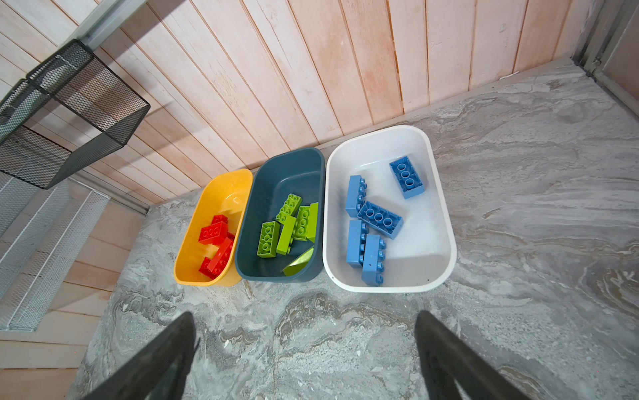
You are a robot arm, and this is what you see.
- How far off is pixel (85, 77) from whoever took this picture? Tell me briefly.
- It's roughly 42.9 cm from the lens.
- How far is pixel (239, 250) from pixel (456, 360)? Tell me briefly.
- Approximately 38.7 cm.
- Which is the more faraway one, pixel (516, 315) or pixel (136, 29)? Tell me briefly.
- Farther: pixel (136, 29)
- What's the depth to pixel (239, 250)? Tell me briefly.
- Somewhere near 41.4 cm.
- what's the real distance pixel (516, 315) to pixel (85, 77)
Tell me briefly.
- 76.8 cm
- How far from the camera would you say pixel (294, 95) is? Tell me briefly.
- I'd estimate 47.9 cm.
